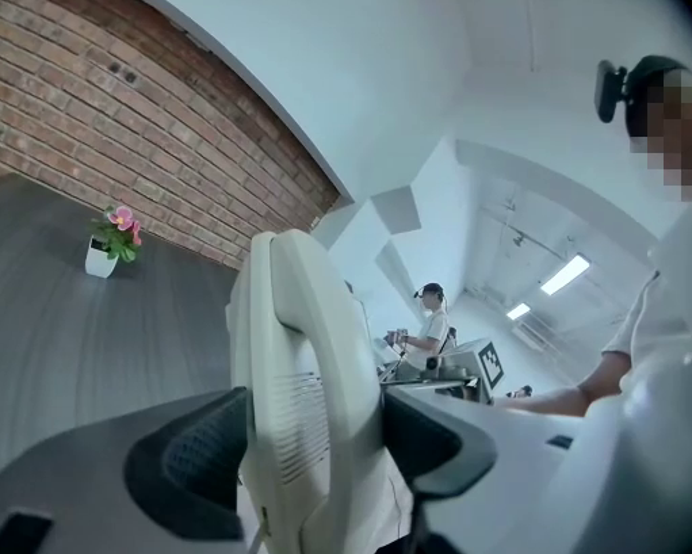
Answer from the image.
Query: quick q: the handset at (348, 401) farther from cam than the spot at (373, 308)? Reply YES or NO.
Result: NO
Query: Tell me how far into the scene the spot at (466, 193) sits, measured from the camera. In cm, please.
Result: Approx. 206.0 cm
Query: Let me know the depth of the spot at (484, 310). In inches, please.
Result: Approx. 189.0 in
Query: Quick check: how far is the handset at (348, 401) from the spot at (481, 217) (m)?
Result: Approx. 3.533 m
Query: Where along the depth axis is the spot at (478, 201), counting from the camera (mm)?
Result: Approx. 2530 mm
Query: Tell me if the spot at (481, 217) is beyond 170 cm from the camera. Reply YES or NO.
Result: YES
